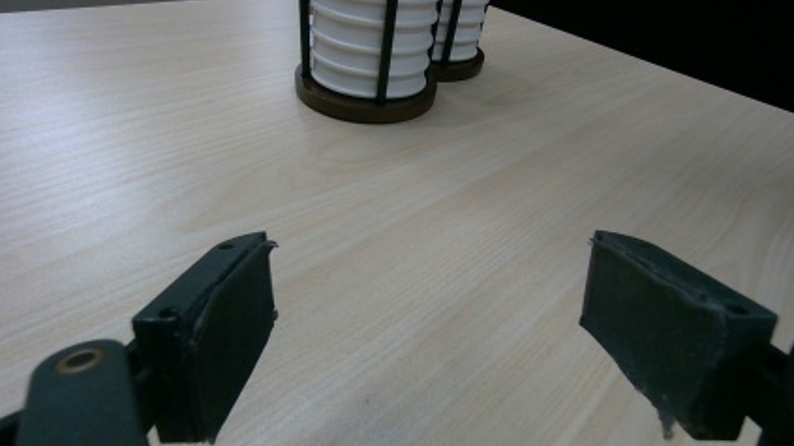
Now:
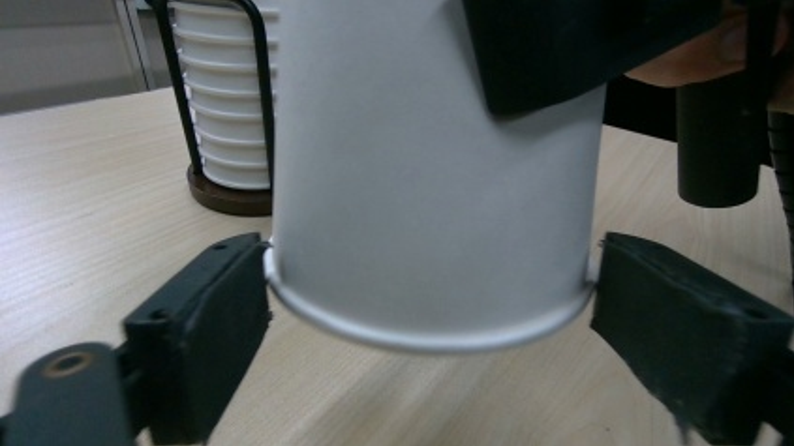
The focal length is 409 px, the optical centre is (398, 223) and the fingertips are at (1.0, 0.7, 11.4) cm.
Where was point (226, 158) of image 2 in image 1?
[337, 61]
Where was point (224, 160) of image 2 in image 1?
[335, 63]
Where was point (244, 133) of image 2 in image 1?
[361, 39]
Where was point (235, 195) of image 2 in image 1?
[342, 100]
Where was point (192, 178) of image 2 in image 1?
[299, 80]
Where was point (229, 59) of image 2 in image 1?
out of view
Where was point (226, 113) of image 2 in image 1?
[345, 15]
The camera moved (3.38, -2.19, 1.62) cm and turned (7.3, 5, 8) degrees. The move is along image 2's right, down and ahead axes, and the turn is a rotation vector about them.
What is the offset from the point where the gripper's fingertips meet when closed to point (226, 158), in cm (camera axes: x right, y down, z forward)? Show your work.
Same point in image 1: (337, 61)
Lens distortion: small
Corrected for the turn = (337, 61) rotated by (-7.3, -5, -8) degrees = (285, 128)
Shift in x = 285 − 226 = 59 px
Pixels from centre = 285 − 398 = -113 px
Depth = (focal length × move right − pixels from centre × move ahead) / shift = (409 × 3.38 − (-113) × 1.62) / 59 = (1382.42 − (-183.06)) / 59 = 1565.48 / 59 = 26.5 cm
Right of the camera = (x − centre x) × depth / focal length = (226 − 398) × 26.5 / 409 = -11.1 cm
Down from the camera = (y − centre y) × depth / focal length = (158 − 223) × 26.5 / 409 = -4.2 cm
Offset = (right, down, depth) − fingertips = (-11.1, -4.2, 26.5) − (1.0, 0.7, 11.4) = (-12.1, -4.9, 15.1) cm
If I closed now, would that point be between the fingertips? no
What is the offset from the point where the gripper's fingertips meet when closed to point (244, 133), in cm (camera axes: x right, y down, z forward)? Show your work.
Same point in image 1: (361, 39)
Lens distortion: small
Corrected for the turn = (361, 39) rotated by (-7.3, -5, -8) degrees = (306, 105)
Shift in x = 306 − 244 = 62 px
Pixels from centre = 306 − 398 = -92 px
Depth = (focal length × move right − pixels from centre × move ahead) / shift = (409 × 3.38 − (-92) × 1.62) / 62 = (1382.42 − (-149.04)) / 62 = 1531.46 / 62 = 24.7 cm
Right of the camera = (x − centre x) × depth / focal length = (244 − 398) × 24.7 / 409 = -9.3 cm
Down from the camera = (y − centre y) × depth / focal length = (133 − 223) × 24.7 / 409 = -5.4 cm
Offset = (right, down, depth) − fingertips = (-9.3, -5.4, 24.7) − (1.0, 0.7, 11.4) = (-10.3, -6.1, 13.3) cm
If I closed now, would that point be between the fingertips? no
